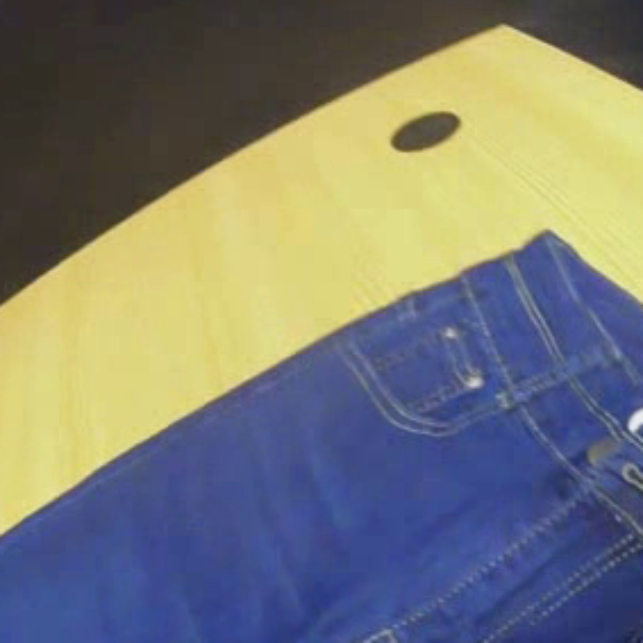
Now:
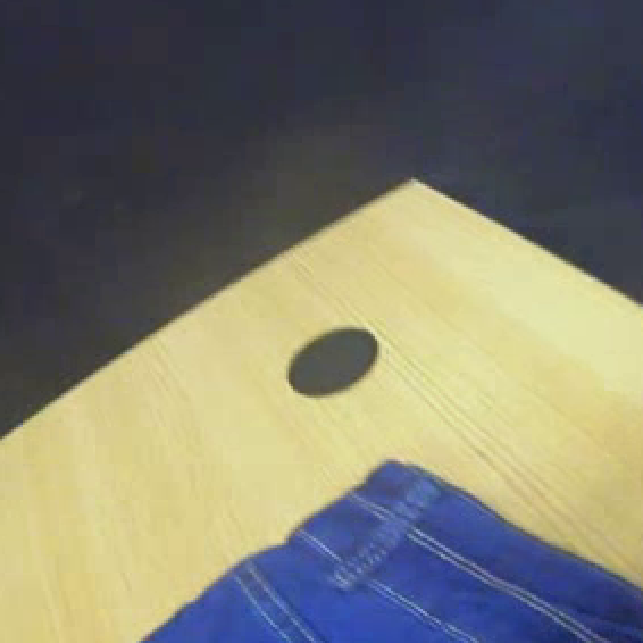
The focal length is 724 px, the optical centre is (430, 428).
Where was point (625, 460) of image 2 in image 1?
[631, 199]
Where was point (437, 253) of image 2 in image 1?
[532, 79]
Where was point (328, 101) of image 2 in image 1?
out of view
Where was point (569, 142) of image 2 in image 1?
[631, 4]
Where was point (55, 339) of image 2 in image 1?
[213, 130]
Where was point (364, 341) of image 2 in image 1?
[453, 133]
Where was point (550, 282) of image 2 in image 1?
[600, 97]
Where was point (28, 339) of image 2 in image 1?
[191, 128]
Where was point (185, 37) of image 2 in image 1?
out of view
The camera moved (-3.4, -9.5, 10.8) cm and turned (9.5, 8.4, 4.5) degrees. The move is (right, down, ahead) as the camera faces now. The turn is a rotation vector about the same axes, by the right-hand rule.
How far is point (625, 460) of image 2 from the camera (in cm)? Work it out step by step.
Same point in image 1: (631, 199)
Lens distortion: too large to triangulate
Depth by eye ~ 27.6 cm
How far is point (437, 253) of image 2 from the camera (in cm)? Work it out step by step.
Same point in image 1: (532, 79)
Lens distortion: too large to triangulate
Depth by eye ~ 41.4 cm
